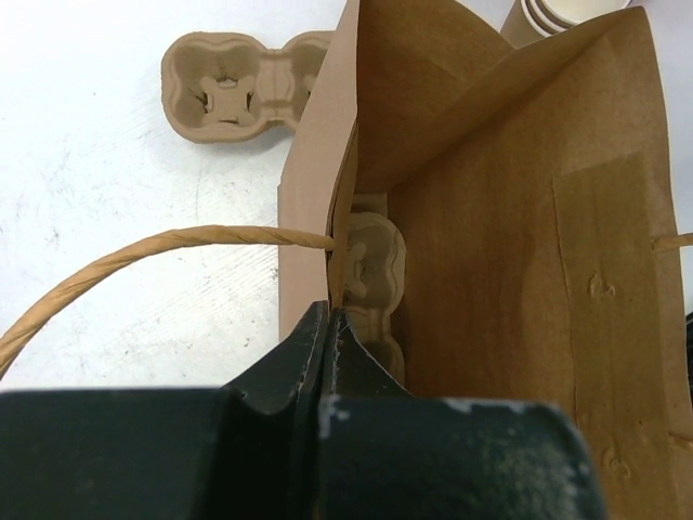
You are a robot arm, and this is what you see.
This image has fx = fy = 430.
> Which of the two, the surface at (532, 296) or the surface at (607, 303), is further from the camera?
surface at (532, 296)
> Tell me the distance from the viewpoint to the surface at (401, 444). Report lengths in cm. Leave out the unit.
3.1
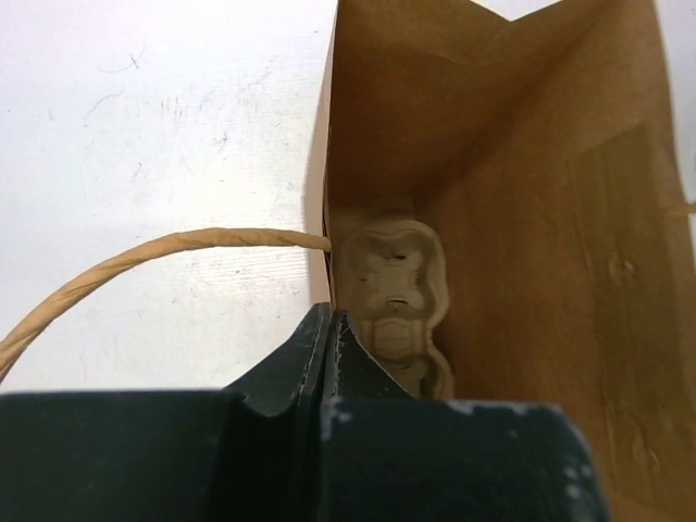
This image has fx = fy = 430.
> Which of the two, the surface at (655, 446) or the surface at (221, 148), is further from the camera?
surface at (221, 148)
> Tell me the distance from the viewpoint to the surface at (213, 360). Report lengths in cm. Leave out the unit.
45.2
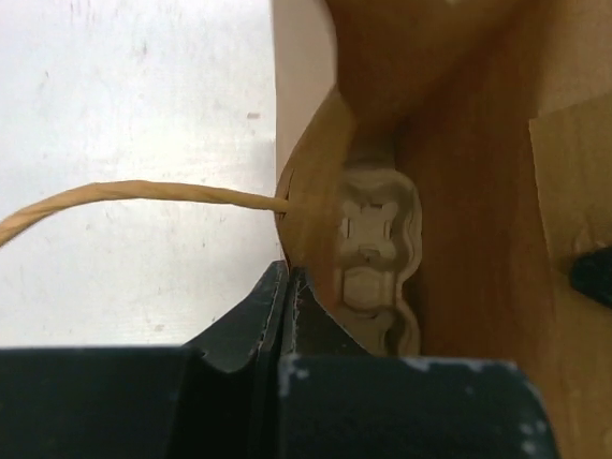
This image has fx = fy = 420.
> Which of the two, the surface at (440, 142) or the surface at (403, 40), is further from the camera?
surface at (440, 142)
> Tell me the distance from the viewpoint to the surface at (125, 223). Report lengths in cm. Leave out the unit.
41.3
